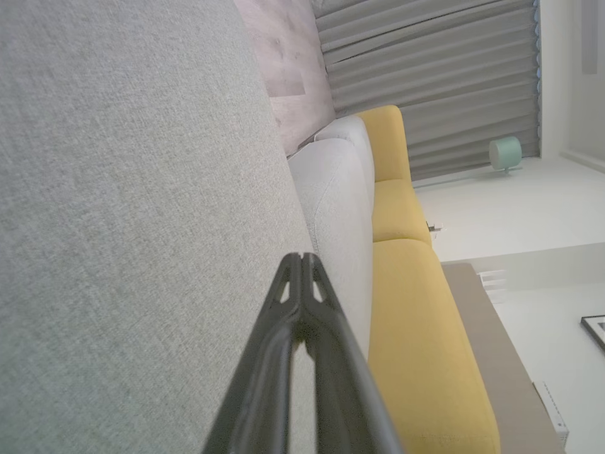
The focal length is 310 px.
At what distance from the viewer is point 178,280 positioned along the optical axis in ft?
0.54

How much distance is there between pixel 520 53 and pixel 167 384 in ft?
13.09

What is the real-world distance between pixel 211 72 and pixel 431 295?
47.28 inches

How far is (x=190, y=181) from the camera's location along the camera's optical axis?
0.19 meters

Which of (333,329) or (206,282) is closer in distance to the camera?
(333,329)

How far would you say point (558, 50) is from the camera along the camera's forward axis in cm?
287.8

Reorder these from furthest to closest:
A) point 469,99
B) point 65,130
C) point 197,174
point 469,99
point 197,174
point 65,130

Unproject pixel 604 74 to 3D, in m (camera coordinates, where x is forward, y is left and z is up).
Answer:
(2.522, -2.548, 1.294)

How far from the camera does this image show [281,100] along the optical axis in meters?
1.66

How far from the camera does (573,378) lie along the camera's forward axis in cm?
131.9

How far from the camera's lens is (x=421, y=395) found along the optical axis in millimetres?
818

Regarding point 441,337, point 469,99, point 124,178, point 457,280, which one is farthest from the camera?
point 469,99

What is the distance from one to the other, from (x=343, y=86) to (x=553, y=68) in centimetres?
203.1

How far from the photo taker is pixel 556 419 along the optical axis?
0.96 meters

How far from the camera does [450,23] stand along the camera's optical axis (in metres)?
2.99

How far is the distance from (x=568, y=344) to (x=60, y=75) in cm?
208.5

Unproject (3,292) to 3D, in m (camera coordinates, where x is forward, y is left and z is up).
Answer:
(0.094, 0.097, -0.021)

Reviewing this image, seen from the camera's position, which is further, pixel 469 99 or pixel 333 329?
pixel 469 99

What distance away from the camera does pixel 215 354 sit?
180 mm

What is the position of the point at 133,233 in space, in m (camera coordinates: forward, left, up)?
(0.144, 0.080, -0.003)

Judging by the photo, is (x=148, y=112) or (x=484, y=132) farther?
(x=484, y=132)

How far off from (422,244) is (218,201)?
1594 mm

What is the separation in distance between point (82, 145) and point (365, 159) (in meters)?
1.89
